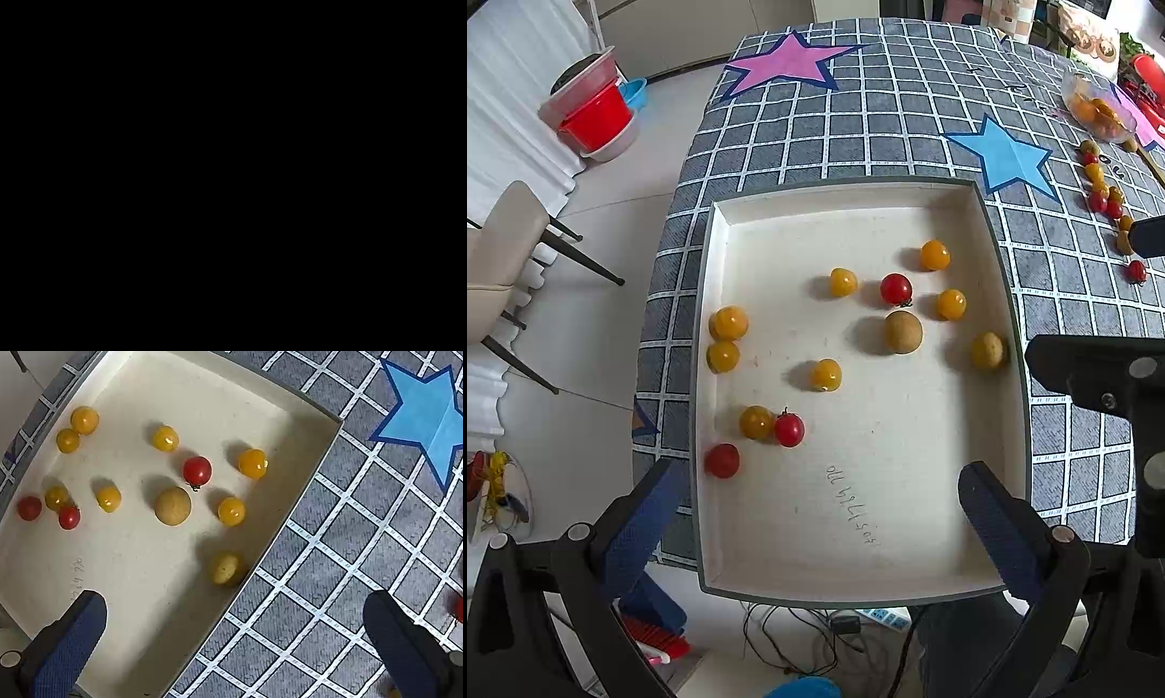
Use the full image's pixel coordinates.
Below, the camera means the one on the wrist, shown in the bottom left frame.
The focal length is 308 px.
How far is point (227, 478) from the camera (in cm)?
23.2
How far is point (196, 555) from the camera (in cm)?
22.6
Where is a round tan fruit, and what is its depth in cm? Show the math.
Pixel: (172, 505)
Edge pixels: (157, 518), (188, 494)
Span in the image = √((188 − 157)² + (518 − 494)²) = 39 px
Real span ≈ 2.8 cm
Depth = focal length × real span / span in the image = 308 × 2.8 / 39 = 22.1 cm
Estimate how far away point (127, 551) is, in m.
0.230
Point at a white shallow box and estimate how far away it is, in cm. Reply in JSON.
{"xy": [122, 615], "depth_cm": 22.5}
